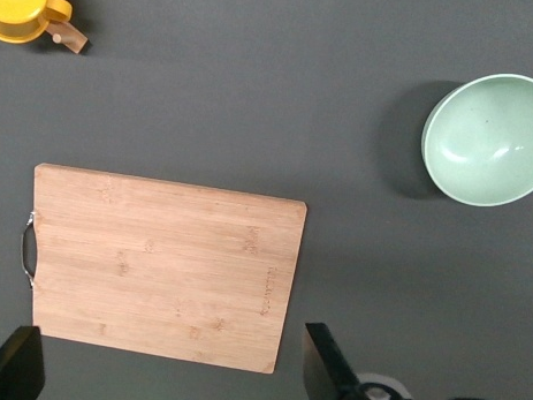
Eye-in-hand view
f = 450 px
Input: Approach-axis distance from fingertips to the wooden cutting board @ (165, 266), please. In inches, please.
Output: 15
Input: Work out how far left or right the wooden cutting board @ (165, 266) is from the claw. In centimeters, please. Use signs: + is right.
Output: -4
